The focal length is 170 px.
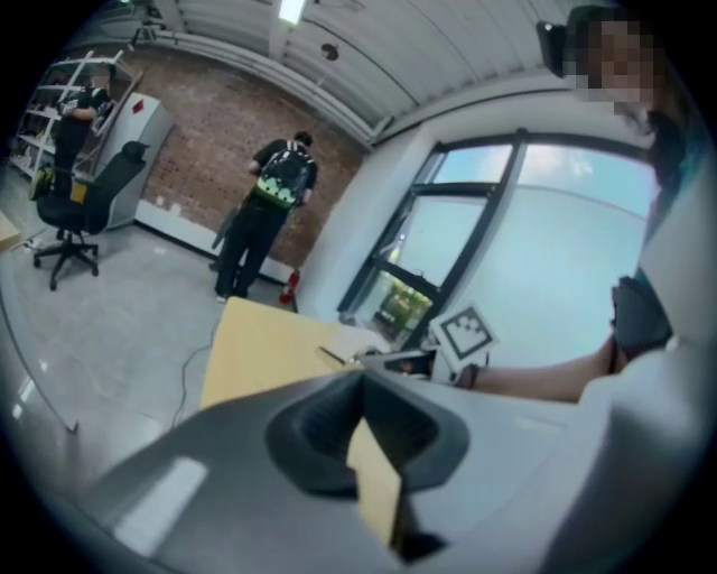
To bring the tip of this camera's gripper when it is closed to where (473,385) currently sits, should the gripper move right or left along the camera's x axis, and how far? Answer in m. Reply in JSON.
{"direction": "right", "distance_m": 0.141}

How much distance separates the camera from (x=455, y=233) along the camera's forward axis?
1.17m

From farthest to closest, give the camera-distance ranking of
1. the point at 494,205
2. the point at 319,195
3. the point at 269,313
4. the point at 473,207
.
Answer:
the point at 319,195, the point at 473,207, the point at 494,205, the point at 269,313

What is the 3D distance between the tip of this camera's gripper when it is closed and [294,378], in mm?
302

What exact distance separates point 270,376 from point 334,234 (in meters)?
1.84

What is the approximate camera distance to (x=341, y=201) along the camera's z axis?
2.34 meters

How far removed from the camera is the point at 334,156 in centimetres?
212.8

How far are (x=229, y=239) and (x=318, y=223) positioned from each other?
1413 mm

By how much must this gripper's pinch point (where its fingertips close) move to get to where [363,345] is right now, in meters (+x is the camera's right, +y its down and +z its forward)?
(0.006, 0.183, 0.536)

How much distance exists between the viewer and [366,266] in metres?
1.71

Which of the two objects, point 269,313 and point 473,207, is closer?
point 269,313

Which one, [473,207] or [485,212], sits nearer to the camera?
[485,212]

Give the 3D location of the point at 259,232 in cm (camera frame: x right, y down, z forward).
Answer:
(-86.8, -46.3, 129.6)

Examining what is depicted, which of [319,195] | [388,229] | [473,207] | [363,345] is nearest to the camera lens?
[363,345]

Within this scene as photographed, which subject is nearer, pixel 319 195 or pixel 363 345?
pixel 363 345

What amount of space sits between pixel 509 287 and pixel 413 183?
1.35 metres

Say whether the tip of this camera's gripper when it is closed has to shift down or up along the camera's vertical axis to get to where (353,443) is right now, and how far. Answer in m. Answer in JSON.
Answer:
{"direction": "down", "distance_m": 0.235}

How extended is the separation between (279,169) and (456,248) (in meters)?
1.42

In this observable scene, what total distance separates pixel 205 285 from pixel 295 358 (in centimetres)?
182.7

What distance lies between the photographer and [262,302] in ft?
5.99

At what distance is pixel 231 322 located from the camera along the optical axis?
359 mm

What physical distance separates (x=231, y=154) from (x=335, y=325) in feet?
8.45

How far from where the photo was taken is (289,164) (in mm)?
1054

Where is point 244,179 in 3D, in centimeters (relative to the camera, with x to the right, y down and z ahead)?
(-151.9, -140.4, 175.6)

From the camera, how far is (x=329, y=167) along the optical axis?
2171mm

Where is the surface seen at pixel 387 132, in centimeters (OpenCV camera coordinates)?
(36.6, -208.5, 181.3)

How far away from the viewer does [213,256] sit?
74.49 inches
